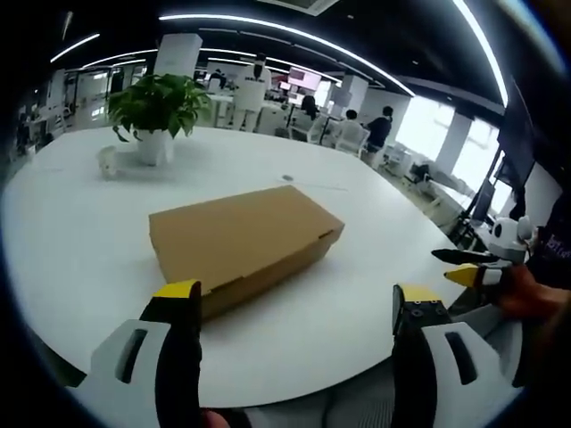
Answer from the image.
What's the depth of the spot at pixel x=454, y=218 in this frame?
The camera is 1.67m from the spot at pixel x=454, y=218.
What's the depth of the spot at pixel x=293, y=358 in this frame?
The camera is 0.20m from the spot at pixel x=293, y=358.
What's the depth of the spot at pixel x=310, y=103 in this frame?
The camera is 2.77m from the spot at pixel x=310, y=103.
